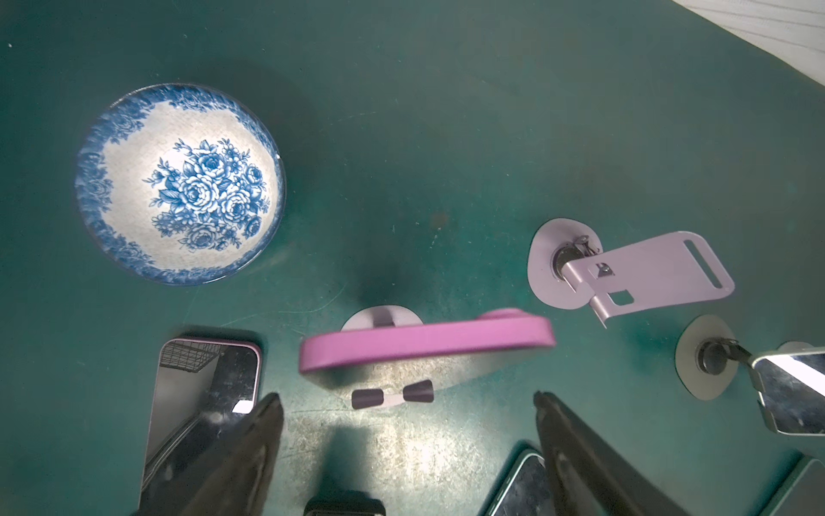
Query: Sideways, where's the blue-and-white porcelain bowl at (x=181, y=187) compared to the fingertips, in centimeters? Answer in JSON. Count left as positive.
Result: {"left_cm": 17.1}
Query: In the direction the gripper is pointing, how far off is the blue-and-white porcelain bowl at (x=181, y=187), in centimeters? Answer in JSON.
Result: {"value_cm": 15.2}
